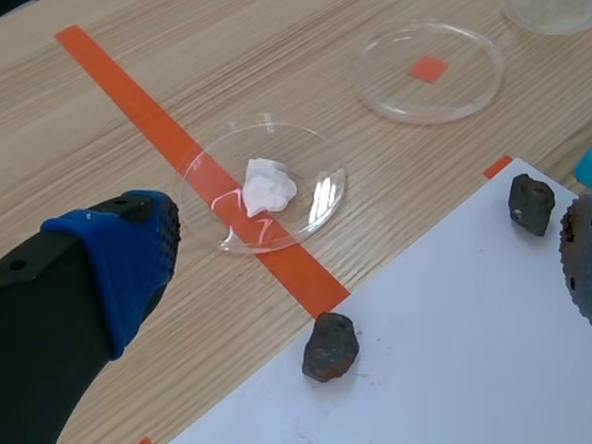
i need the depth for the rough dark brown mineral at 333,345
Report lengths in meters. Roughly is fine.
Roughly 0.20 m.
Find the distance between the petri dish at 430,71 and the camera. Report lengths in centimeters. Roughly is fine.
Roughly 32 cm.
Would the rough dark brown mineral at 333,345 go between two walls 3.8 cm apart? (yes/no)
Yes.
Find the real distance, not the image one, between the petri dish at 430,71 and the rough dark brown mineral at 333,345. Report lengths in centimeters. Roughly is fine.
Roughly 19 cm.
